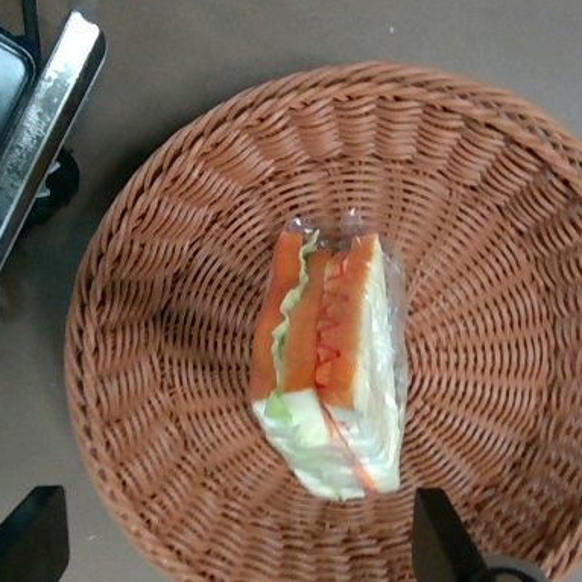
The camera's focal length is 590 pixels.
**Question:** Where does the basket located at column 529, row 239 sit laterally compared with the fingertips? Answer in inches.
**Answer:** right: 5.5 inches

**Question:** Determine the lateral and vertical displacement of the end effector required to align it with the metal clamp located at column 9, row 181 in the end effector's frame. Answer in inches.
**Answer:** left: 4.1 inches; up: 3.6 inches

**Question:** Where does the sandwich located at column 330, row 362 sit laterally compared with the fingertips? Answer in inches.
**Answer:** right: 1.1 inches

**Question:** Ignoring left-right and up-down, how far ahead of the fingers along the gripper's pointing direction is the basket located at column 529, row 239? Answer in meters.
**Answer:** about 0.158 meters

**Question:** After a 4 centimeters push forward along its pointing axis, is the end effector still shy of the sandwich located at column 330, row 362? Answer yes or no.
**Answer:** yes

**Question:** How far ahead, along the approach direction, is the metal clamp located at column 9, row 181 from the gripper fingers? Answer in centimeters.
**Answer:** about 9.9 centimeters

